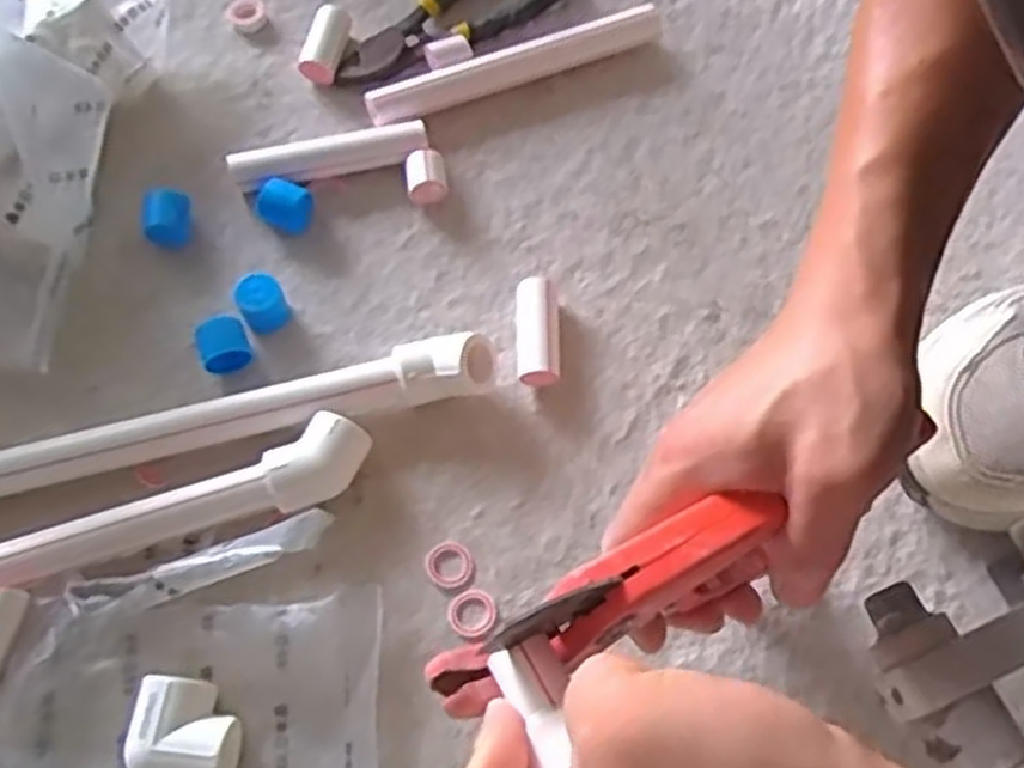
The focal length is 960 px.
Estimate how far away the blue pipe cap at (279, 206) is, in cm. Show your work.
Opposite edges: (252, 206), (314, 206)
Real size ≈ 3.2 cm
Apparent size = 314 − 252 = 62 px
Distance = focal length × real size / apparent size = 960 × 3.2 / 62 = 49.5 cm
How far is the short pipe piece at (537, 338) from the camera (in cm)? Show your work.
Opposite edges: (535, 275), (538, 387)
Real size ≈ 5.6 cm
Apparent size = √((538 − 535)² + (387 − 275)²) = 112 px
Distance = focal length × real size / apparent size = 960 × 5.6 / 112 = 48.0 cm
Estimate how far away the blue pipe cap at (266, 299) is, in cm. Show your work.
Opposite edges: (246, 275), (277, 330)
Real size ≈ 3.1 cm
Apparent size = √((277 − 246)² + (330 − 275)²) = 63 px
Distance = focal length × real size / apparent size = 960 × 3.1 / 63 = 47.2 cm
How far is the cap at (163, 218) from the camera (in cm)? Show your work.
Opposite edges: (168, 187), (168, 249)
Real size ≈ 3.2 cm
Apparent size = 249 − 187 = 62 px
Distance = focal length × real size / apparent size = 960 × 3.2 / 62 = 49.5 cm
